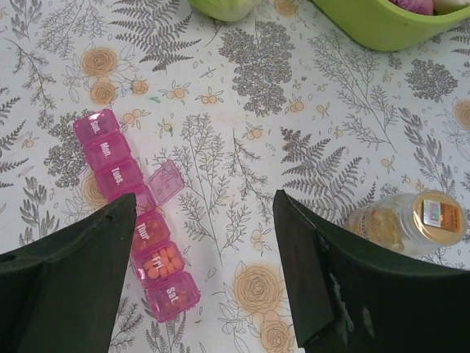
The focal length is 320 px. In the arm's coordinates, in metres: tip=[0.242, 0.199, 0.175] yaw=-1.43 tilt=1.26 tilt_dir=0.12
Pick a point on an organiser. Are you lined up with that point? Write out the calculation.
Organiser: at (157, 260)
Going straight down, the gripper lands at: (194, 245)
Offset right in the picture ≈ -0.033 m
Offset up in the picture ≈ -0.016 m
Picture right, in the arm's axes = (cos(yaw), sin(yaw)) = (cos(-1.43), sin(-1.43)) = (0.140, -0.990)
Picture up, in the arm's axes = (-sin(yaw), cos(yaw)) = (0.990, 0.140)
Move = offset right × picture right + offset up × picture up = -0.033 × (0.140, -0.990) + (-0.016) × (0.990, 0.140) = (-0.020, 0.030) m
Target = tip + move = (0.242, 0.199) + (-0.020, 0.030) = (0.222, 0.229) m
Length of the move = √((-0.020)² + 0.030²) = 0.036 m
Lined up (within 0.02 m)? 0.036 ≥ 0.02, so no
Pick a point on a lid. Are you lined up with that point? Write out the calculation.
Lid: at (440, 219)
Going straight down, the gripper lands at: (194, 245)
Offset right in the picture ≈ 0.166 m
Offset up in the picture ≈ 0.007 m
Picture right, in the arm's axes = (cos(yaw), sin(yaw)) = (cos(-1.43), sin(-1.43)) = (0.140, -0.990)
Picture up, in the arm's axes = (-sin(yaw), cos(yaw)) = (0.990, 0.140)
Move = offset right × picture right + offset up × picture up = 0.166 × (0.140, -0.990) + 0.007 × (0.990, 0.140) = (0.030, -0.163) m
Target = tip + move = (0.242, 0.199) + (0.030, -0.163) = (0.272, 0.036) m
Length of the move = √(0.030² + (-0.163)²) = 0.166 m
Lined up (within 0.02 m)? 0.166 ≥ 0.02, so no
